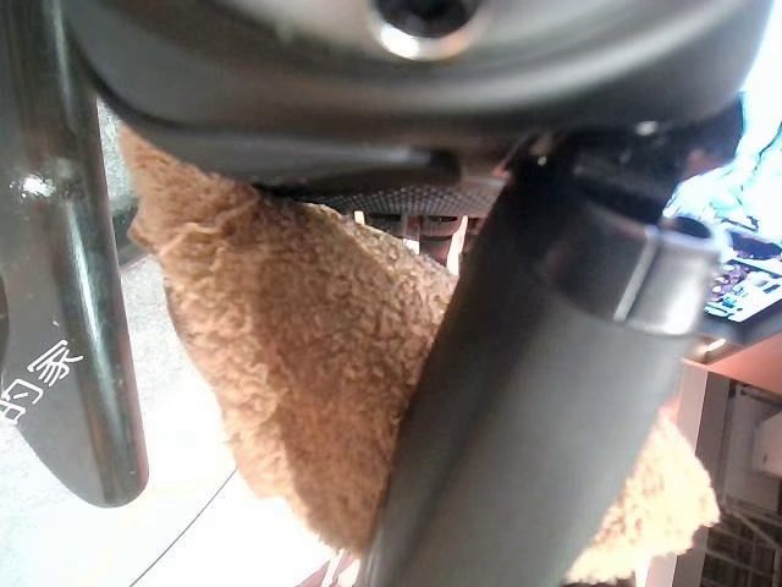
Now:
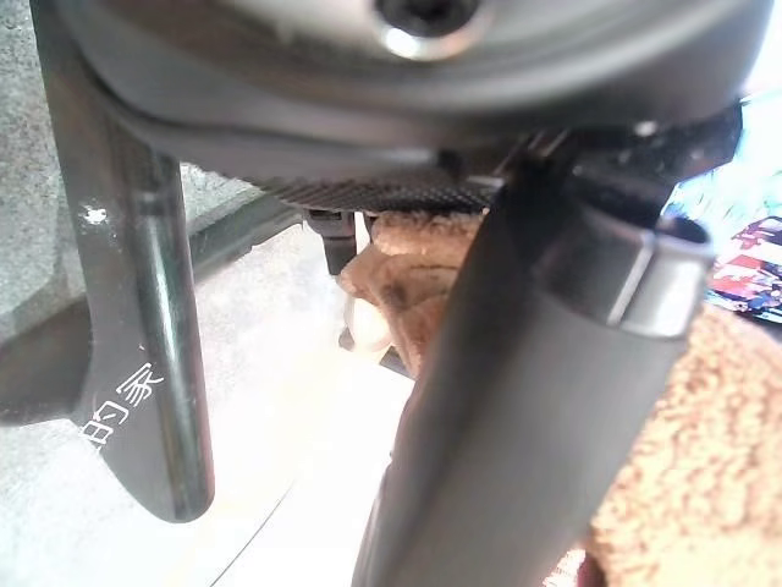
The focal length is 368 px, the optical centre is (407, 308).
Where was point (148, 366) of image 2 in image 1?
[64, 343]
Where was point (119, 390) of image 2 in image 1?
[30, 368]
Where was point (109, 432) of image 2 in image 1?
[21, 412]
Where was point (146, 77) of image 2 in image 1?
on the gripper
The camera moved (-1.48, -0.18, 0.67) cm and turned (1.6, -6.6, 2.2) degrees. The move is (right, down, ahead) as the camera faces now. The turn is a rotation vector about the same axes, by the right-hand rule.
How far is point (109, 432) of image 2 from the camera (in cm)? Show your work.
In image 1: (21, 412)
Lens distortion: small
With the camera's turn undone = (21, 412) rotated by (-1.6, 6.6, -2.2) degrees = (102, 425)
Disparity in x = 102 - 109 = -7 px, too small to triangulate
Depth ~ 24.1 cm
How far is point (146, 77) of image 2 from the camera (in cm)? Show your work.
In image 1: it moves with the camera, so can't triangulate
Depth ~ 4.7 cm
